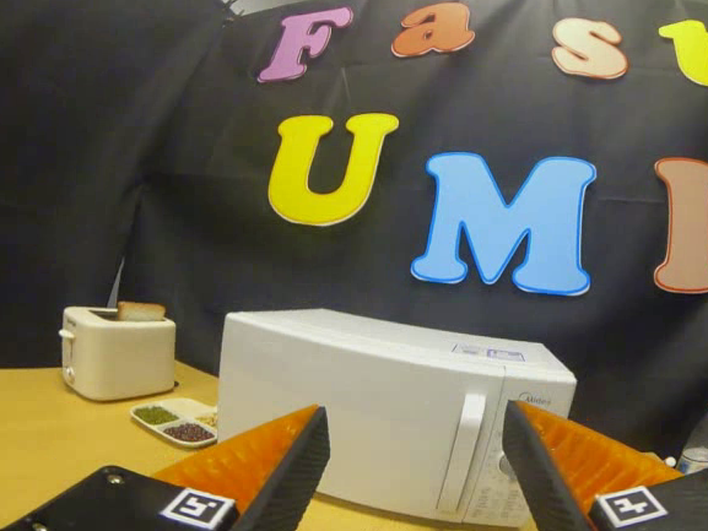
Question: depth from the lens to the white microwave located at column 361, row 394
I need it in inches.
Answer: I'd say 15.4 inches.

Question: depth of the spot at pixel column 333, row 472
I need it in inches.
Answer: I'd say 15.6 inches.

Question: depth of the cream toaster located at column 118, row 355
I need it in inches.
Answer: I'd say 22.6 inches.

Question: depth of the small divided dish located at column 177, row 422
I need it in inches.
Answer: I'd say 21.6 inches.

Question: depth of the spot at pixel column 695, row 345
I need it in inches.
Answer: I'd say 20.4 inches.

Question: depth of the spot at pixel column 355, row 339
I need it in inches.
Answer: I'd say 17.1 inches.

